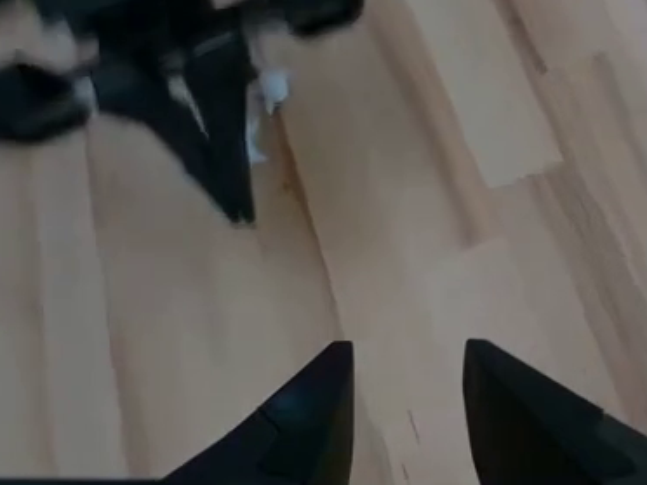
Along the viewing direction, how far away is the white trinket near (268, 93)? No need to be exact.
Approx. 353 millimetres

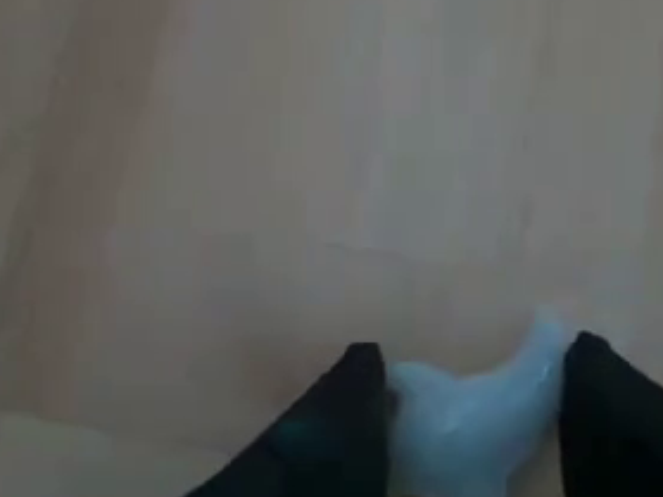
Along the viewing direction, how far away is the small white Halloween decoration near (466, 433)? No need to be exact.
Approx. 95 millimetres

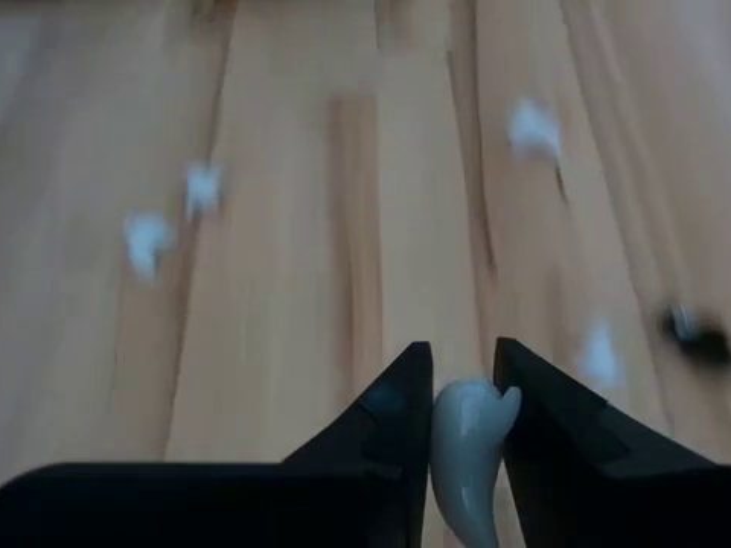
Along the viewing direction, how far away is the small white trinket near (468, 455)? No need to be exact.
Approx. 87 millimetres

